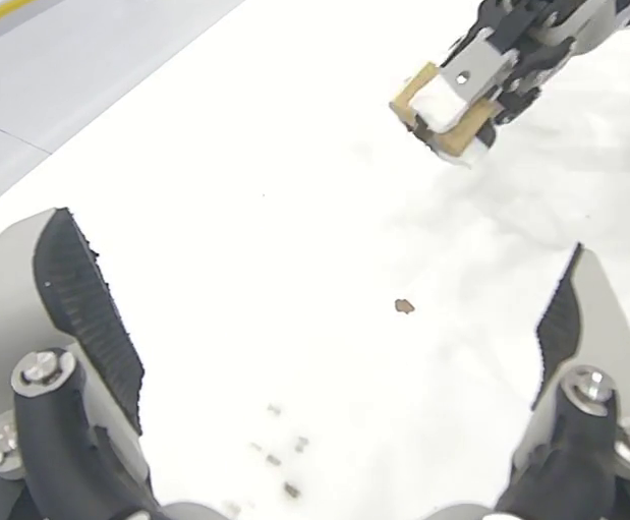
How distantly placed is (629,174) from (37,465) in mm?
466

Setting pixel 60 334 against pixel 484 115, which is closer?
pixel 60 334

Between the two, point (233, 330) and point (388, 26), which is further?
point (388, 26)

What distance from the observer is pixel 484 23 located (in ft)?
0.728

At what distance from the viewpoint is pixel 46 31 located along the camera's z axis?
177.4 centimetres

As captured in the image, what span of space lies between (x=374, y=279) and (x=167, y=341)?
0.484ft

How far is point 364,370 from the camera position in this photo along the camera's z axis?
0.311 meters

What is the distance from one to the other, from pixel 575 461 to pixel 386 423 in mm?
225

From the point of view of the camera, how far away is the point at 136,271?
0.366 metres

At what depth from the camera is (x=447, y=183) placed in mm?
405

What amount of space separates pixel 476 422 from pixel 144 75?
1629mm

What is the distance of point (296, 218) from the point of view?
38.9cm

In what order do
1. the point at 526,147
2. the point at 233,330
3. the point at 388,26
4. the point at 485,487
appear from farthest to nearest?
1. the point at 388,26
2. the point at 526,147
3. the point at 233,330
4. the point at 485,487

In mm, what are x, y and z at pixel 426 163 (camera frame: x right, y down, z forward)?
(98, -85, 420)

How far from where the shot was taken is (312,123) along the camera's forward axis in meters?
0.458

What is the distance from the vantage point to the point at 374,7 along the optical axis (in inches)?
22.99

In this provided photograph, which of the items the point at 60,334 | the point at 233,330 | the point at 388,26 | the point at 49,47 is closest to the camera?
the point at 60,334

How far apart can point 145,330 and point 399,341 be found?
0.560 feet

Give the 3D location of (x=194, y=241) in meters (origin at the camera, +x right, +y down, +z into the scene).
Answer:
(-0.092, -0.014, 0.380)

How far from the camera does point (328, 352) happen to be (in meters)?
0.319

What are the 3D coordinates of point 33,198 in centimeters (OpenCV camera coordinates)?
(-23.9, -5.2, 41.6)

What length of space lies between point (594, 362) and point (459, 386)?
0.219 metres

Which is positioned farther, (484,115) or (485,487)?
(485,487)
